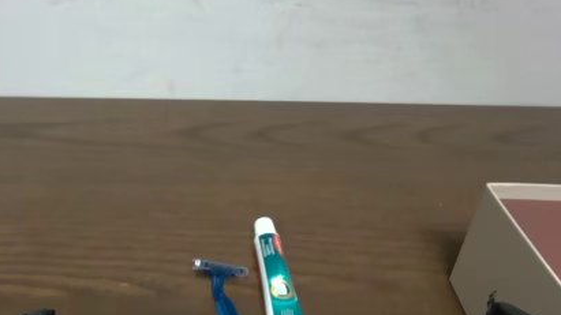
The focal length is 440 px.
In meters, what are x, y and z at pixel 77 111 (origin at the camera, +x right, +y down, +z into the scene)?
(-0.258, -0.059, 0.552)

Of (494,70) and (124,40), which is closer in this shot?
(124,40)

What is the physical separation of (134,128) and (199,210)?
0.178 m

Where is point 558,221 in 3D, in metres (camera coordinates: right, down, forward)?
(0.198, 0.046, 0.322)

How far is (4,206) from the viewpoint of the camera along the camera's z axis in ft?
1.247

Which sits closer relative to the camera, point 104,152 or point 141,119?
point 104,152

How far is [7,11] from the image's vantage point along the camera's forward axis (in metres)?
0.520

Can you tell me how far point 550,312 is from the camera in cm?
23.5

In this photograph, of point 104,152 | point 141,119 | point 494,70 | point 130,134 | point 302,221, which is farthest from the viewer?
point 494,70

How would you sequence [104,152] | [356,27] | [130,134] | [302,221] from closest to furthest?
1. [302,221]
2. [104,152]
3. [130,134]
4. [356,27]

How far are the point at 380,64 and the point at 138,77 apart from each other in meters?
0.322

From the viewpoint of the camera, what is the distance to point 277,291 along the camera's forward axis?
0.997ft

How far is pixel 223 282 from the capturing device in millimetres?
324

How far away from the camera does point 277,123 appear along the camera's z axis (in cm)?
56.2

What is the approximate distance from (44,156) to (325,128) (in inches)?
12.71

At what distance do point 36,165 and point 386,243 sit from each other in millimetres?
351

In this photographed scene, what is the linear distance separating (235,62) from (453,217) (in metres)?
0.330

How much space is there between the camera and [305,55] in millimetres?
589

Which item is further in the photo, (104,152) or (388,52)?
(388,52)

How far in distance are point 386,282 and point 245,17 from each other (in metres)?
0.368

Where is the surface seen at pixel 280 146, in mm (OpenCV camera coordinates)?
(-1, -12, 511)

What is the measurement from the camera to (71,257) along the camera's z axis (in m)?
0.334

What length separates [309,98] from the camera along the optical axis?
62.2 centimetres
